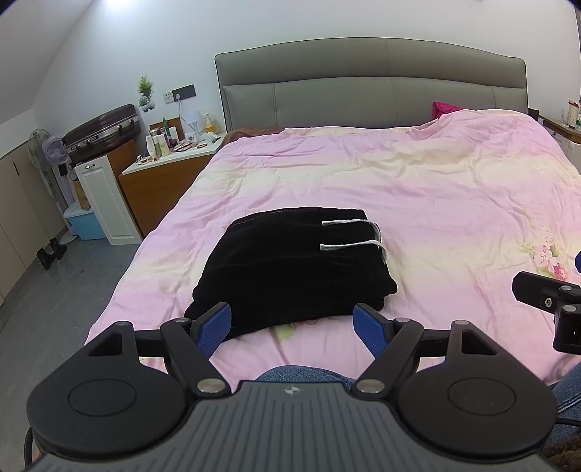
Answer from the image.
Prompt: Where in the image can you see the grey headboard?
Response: (370, 87)

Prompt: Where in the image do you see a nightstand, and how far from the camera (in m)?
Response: (163, 174), 1.45 meters

